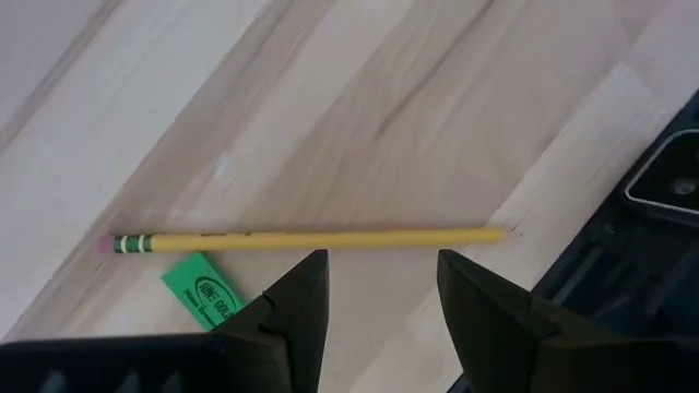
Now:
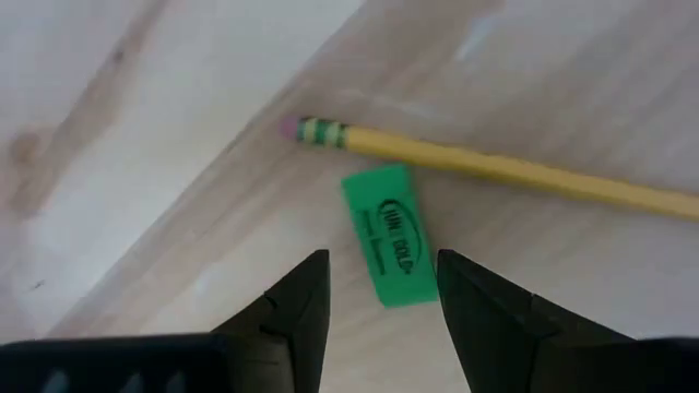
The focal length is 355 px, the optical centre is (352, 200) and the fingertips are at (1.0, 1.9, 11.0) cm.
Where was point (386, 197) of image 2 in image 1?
[197, 276]
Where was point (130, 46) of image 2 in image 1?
out of view
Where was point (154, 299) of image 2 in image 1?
out of view
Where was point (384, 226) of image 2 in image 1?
[204, 296]
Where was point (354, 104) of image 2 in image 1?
[153, 219]
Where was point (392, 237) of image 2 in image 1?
[212, 301]
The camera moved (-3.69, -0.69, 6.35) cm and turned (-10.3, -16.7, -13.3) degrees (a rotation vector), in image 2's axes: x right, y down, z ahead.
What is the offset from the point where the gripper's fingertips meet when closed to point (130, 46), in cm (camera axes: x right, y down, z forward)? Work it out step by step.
In image 1: out of view, so can't triangulate
Depth ≈ 11.6 cm
Right of the camera ≈ -7.4 cm
Down from the camera ≈ -5.1 cm
From the fingertips = (right, down, depth) - fingertips = (-7.4, -5.1, 11.6) - (1.0, 1.9, 11.0) = (-8.4, -7.0, 0.6) cm
Between the fingers? no
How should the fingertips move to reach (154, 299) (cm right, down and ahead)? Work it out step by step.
In image 1: out of view, so can't triangulate
Depth ≈ 14.9 cm
Right of the camera = (x - centre x) · depth / focal length = (154 - 352) · 14.9 / 355 = -8.3 cm
Down from the camera = (y - centre y) · depth / focal length = (299 - 200) · 14.9 / 355 = 4.2 cm
From the fingertips = (right, down, depth) - fingertips = (-8.3, 4.2, 14.9) - (1.0, 1.9, 11.0) = (-9.3, 2.3, 3.9) cm
Between the fingers? no
